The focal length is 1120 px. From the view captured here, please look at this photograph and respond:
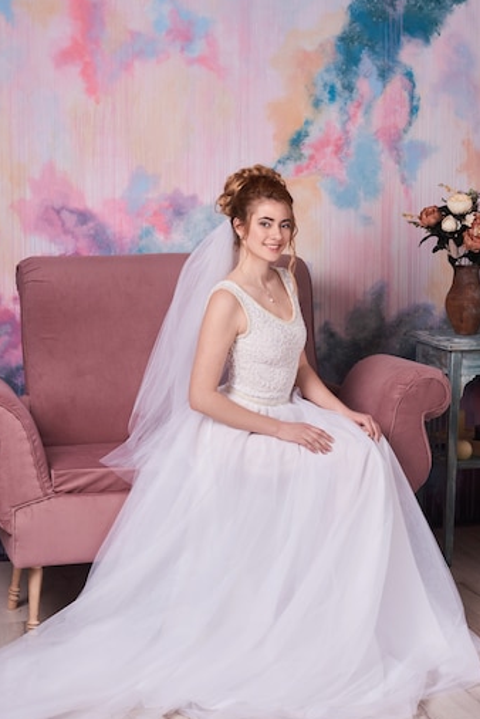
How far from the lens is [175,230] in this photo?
13.9ft

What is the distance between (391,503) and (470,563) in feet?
3.79

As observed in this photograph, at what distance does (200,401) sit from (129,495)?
34 cm

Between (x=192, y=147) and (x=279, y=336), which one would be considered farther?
(x=192, y=147)

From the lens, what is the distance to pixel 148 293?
12.9 feet

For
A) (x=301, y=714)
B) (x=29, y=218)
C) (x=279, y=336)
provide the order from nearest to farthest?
(x=301, y=714) < (x=279, y=336) < (x=29, y=218)

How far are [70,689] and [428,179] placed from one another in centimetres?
258

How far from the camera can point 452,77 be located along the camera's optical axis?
14.7 feet

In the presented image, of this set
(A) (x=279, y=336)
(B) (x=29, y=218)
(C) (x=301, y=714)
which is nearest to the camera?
(C) (x=301, y=714)

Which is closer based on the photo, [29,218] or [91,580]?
[91,580]

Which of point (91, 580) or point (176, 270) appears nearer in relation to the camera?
point (91, 580)

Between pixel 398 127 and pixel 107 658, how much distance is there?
2470 millimetres

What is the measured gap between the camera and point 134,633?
9.93 ft

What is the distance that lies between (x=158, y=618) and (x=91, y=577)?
0.24m

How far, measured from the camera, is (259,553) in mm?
3085

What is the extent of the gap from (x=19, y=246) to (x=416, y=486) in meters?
1.67

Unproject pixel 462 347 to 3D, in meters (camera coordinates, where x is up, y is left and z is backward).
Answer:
(0.04, -0.80, -4.05)

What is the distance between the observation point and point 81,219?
414cm

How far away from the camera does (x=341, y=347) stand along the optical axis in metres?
4.54

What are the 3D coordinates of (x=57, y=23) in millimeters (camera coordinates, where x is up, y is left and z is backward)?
(1206, 655, -4027)

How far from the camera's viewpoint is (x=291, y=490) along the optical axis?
313 centimetres

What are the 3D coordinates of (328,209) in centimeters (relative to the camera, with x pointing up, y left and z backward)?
(59, -35, -442)

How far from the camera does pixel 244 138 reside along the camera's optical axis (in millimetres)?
4277
